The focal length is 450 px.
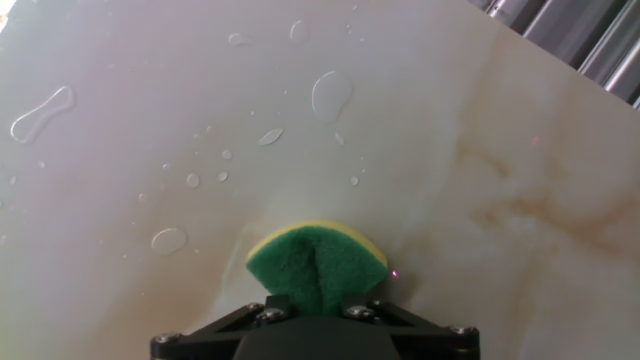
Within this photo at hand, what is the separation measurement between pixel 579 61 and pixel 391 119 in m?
0.114

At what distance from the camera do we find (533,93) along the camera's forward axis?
263 mm

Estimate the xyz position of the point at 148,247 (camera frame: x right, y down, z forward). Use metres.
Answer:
(-0.101, 0.041, 0.261)

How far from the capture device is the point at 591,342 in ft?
0.884

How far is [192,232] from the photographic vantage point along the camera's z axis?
26.1 centimetres

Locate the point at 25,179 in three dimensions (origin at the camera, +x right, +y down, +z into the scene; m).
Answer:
(-0.169, 0.002, 0.258)

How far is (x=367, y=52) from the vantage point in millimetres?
259

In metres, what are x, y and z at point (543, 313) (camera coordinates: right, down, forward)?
(0.130, 0.081, 0.268)

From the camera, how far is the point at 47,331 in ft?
0.858

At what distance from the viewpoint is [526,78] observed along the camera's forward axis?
26.2 cm

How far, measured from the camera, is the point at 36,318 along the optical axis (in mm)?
261

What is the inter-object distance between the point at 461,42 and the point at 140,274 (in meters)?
0.228

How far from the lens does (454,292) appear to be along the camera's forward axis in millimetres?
266

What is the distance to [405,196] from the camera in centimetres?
26.3

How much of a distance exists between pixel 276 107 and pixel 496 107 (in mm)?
127

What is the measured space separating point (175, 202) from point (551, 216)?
219 mm

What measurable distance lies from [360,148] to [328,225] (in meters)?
0.048
